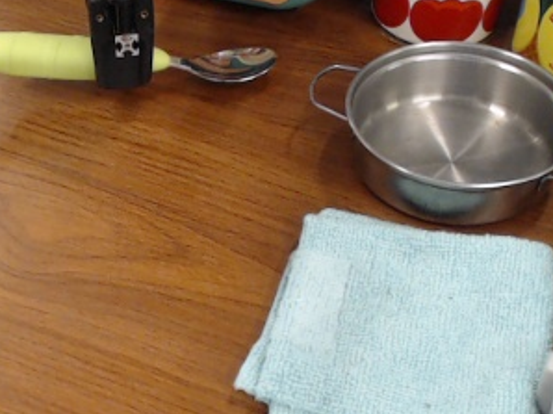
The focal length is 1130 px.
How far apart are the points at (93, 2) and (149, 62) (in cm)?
4.0
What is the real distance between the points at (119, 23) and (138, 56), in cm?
3.7
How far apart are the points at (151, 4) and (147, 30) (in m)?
0.01
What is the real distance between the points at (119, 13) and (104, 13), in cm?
0.7
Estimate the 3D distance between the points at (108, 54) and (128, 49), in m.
0.04
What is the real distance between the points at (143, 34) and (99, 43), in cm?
2.0
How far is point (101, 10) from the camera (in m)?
0.50
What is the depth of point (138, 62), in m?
0.53
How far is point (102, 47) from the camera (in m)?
0.51
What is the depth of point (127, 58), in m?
0.53
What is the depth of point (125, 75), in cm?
53.0
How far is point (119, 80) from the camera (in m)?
0.53
